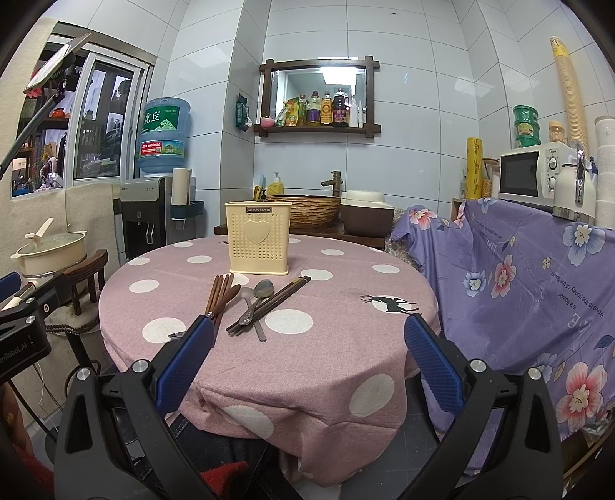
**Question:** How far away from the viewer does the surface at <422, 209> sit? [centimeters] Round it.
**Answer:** About 96 centimeters

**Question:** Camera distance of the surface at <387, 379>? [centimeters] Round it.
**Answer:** About 25 centimeters

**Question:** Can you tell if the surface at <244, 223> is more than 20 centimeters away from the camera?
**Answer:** Yes

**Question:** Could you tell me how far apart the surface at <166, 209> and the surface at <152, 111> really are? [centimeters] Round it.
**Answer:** About 51 centimeters

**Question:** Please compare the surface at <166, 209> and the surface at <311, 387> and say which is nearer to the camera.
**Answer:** The surface at <311, 387>

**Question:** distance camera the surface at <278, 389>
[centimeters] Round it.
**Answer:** About 21 centimeters

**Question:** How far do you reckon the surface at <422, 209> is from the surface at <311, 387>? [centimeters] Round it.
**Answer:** About 95 centimeters

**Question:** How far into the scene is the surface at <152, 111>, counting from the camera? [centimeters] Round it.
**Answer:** About 81 centimeters

